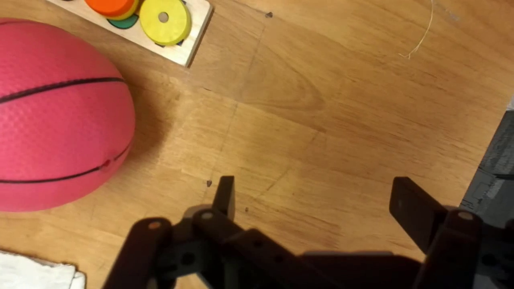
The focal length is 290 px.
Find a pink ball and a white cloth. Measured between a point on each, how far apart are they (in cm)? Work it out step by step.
Pink ball: pixel (68, 119), depth: about 15.8 cm
White cloth: pixel (27, 273), depth: about 26.9 cm
Gap in the image plane: about 17.0 cm
Depth gap = 26.9 - 15.8 = 11.1 cm
Total distance = sqrt(gap in the image plane^2 + depth gap^2) = sqrt(17.0^2 + 11.1^2) = 20.3 cm
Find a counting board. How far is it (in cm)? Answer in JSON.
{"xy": [179, 52], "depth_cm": 23.2}
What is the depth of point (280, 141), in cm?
25.9
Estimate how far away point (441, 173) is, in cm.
27.0
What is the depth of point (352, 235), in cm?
27.8
